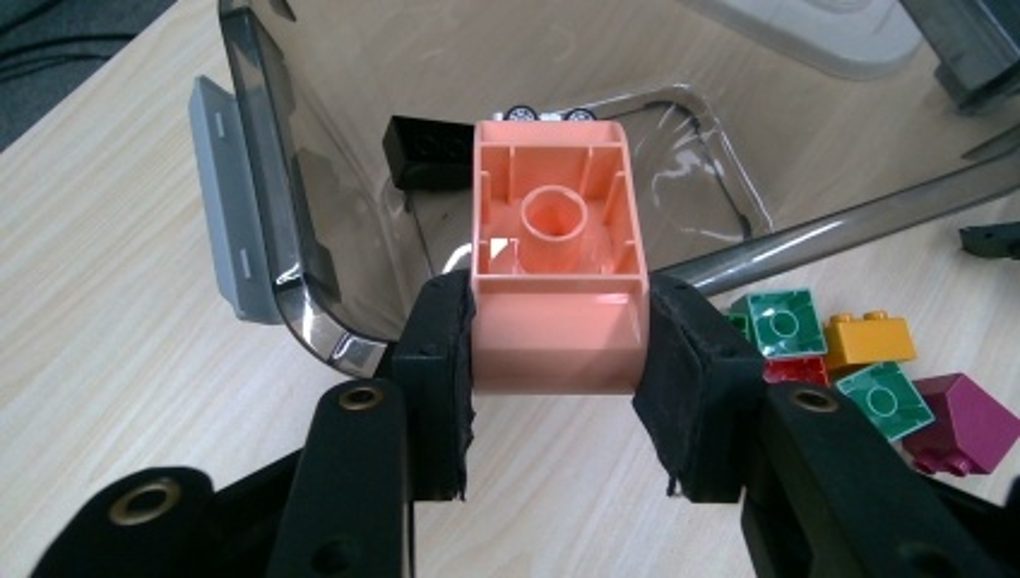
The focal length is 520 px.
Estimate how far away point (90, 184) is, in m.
0.292
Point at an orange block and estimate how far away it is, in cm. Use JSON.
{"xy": [869, 340], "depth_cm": 23.1}
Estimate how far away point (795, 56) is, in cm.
31.2
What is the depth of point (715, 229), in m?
0.280
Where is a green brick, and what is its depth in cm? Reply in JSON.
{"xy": [879, 388], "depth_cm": 23.5}
